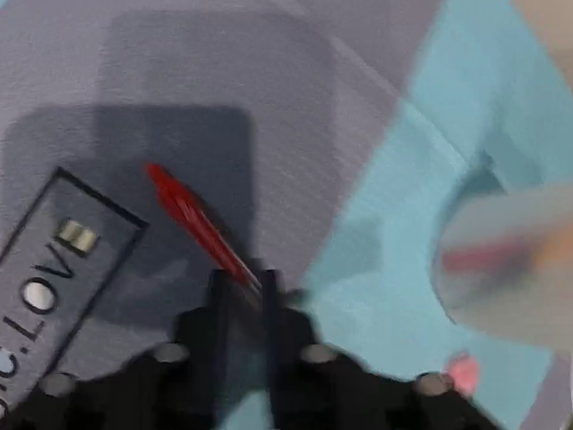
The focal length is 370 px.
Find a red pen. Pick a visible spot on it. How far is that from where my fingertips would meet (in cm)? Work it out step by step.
Where the fingertips would meet: pixel (248, 285), depth ~ 13.1 cm
Red pen: pixel (175, 197), depth ~ 12.5 cm
Ahead = object depth - fingertip depth = 12.5 - 13.1 = -0.6 cm
Right of the fingertips ~ -2.5 cm
Down from the fingertips ~ -3.2 cm
Straight-line distance = sqrt(ahead**2 + right**2 + down**2) = sqrt((-0.6)**2 + (-2.5)**2 + (-3.2)**2) = 4.1 cm
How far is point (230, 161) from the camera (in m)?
0.137
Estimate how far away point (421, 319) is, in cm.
15.8
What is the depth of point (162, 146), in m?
0.130
